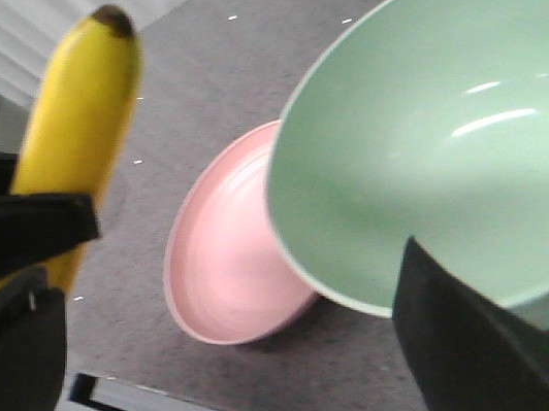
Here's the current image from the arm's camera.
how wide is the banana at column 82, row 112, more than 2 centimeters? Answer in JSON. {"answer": true}
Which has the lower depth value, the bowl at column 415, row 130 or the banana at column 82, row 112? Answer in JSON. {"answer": "banana"}
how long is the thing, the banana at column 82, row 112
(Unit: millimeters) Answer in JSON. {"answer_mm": 71}
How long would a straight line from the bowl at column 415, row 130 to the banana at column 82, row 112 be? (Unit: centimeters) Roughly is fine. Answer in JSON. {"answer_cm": 23}
